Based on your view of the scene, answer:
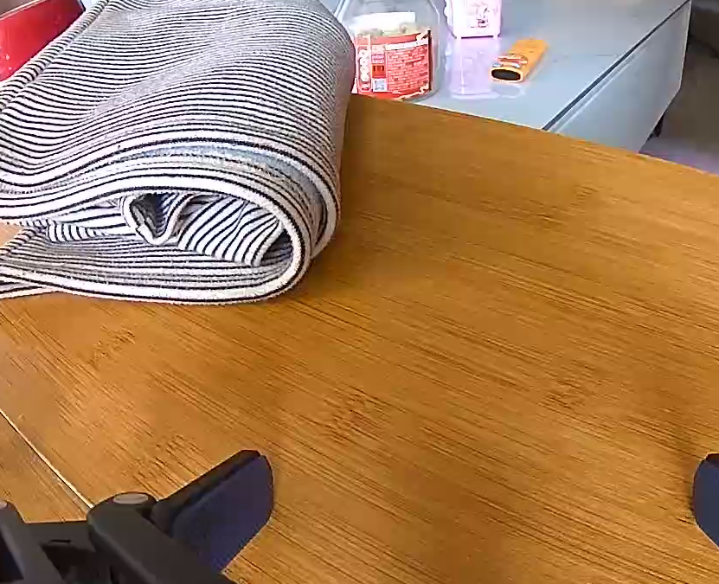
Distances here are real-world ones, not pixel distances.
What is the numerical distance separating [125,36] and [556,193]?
0.216 m

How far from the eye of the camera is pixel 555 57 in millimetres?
778

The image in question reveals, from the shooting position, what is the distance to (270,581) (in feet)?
0.452

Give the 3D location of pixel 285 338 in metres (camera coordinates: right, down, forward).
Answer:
(-0.024, 0.015, 0.205)

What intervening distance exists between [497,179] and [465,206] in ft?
0.089

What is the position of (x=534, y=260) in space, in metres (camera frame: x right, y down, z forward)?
(0.062, -0.011, 0.225)

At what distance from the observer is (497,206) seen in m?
0.257

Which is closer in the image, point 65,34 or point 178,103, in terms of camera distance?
point 178,103

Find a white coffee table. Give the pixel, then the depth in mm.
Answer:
(587, 34), 874 mm

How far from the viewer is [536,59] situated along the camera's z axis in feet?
2.449

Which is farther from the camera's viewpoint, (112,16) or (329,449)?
(112,16)

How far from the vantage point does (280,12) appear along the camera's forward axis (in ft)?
0.970

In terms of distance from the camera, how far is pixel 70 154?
21.4cm

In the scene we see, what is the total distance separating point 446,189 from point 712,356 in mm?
136

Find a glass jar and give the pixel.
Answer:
(393, 34)

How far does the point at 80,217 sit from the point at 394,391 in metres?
0.136

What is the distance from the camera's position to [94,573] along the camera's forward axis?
82mm

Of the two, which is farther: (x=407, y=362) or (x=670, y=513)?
(x=407, y=362)

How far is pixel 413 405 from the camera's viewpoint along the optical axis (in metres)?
0.176
